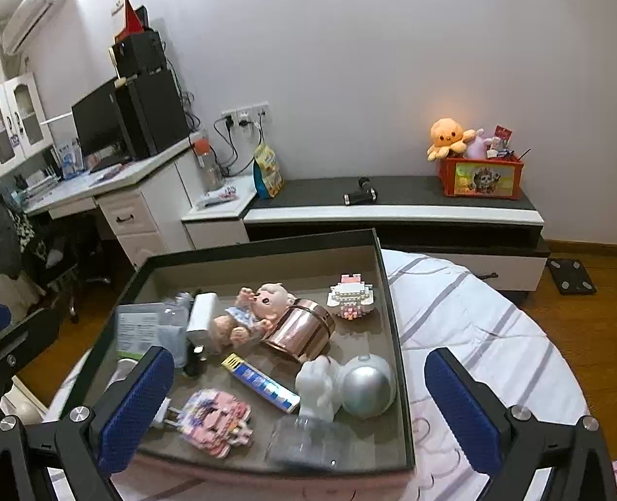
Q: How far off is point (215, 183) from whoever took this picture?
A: I'd estimate 140.1 centimeters.
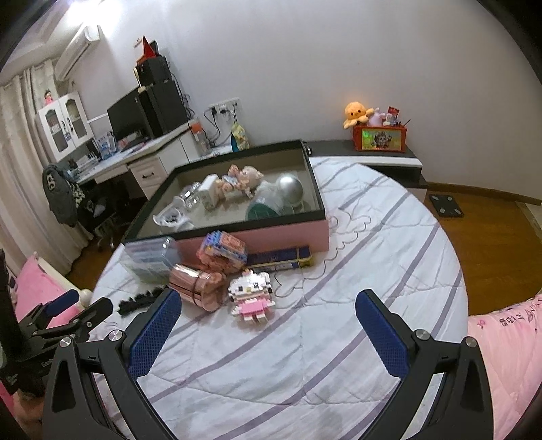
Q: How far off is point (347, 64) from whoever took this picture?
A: I'd estimate 90.2 centimeters.
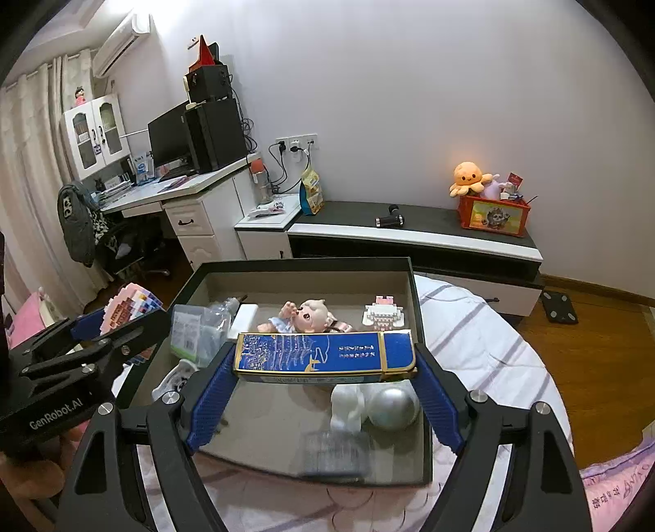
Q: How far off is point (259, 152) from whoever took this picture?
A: I'd estimate 131.7 centimeters.
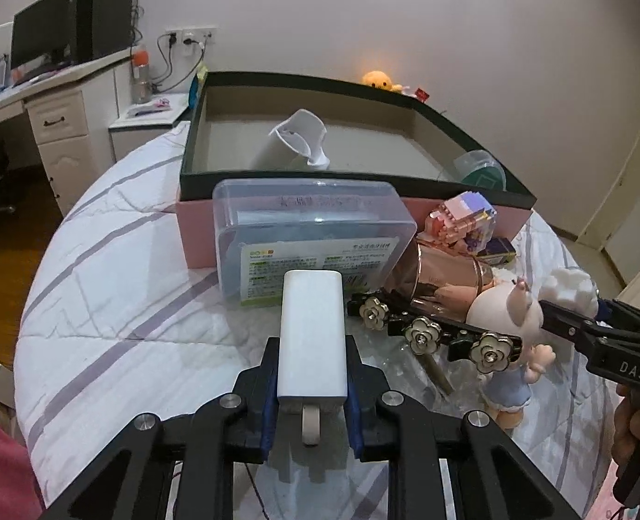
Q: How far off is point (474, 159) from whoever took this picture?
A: I'd estimate 19.7 centimeters.
